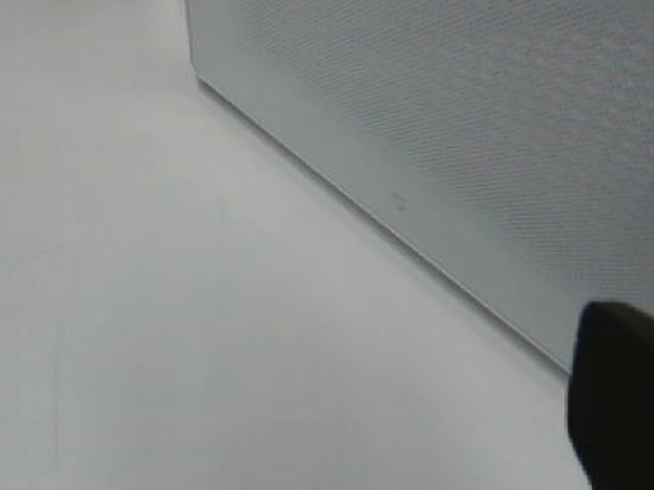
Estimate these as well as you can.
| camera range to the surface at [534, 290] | 403 mm |
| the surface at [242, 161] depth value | 506 mm |
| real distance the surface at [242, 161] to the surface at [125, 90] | 101 mm |
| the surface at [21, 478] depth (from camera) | 380 mm |
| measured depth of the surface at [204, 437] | 398 mm |
